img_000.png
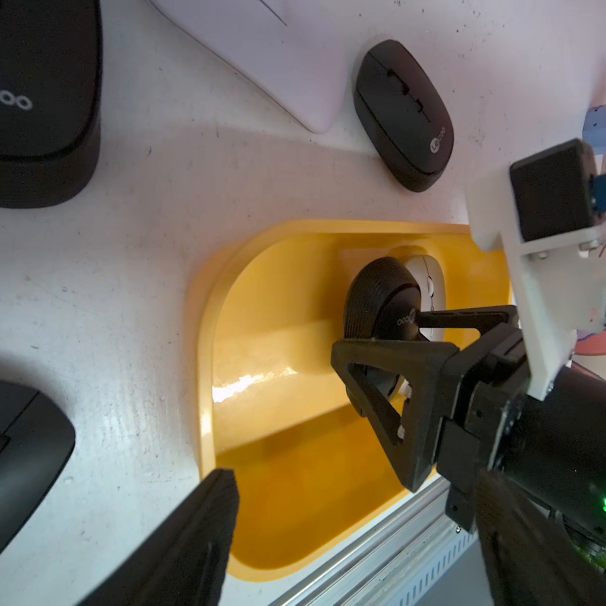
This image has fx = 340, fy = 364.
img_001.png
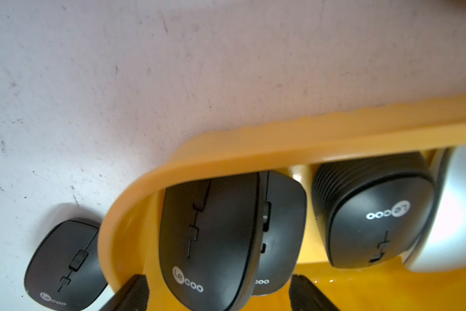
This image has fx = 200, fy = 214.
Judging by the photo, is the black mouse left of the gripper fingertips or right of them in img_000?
Right.
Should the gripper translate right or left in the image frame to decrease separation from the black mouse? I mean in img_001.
Left.
